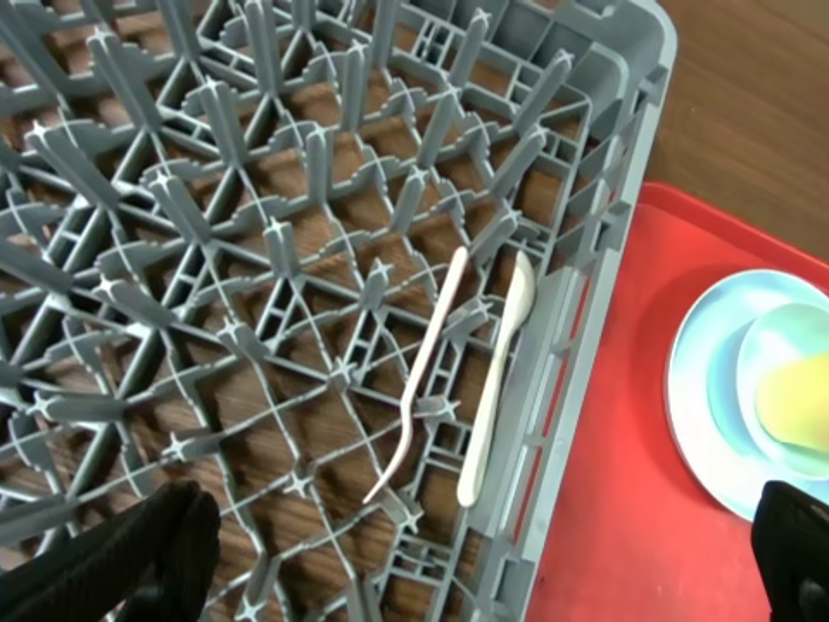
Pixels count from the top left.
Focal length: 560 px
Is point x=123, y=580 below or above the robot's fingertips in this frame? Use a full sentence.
Point x=123, y=580 appears below the robot's fingertips in the frame.

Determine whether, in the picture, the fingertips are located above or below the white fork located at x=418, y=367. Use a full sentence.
In the picture, the fingertips are below the white fork located at x=418, y=367.

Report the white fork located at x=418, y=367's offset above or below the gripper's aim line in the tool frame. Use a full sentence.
For the arm to point straight at the white fork located at x=418, y=367, its up/down shift in the end effector's frame is 0.101 metres down.

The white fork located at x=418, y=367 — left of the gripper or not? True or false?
true

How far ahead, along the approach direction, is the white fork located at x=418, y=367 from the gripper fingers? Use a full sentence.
The forward offset of the white fork located at x=418, y=367 from the gripper's fingertips along the gripper's axis is 0.211 metres.

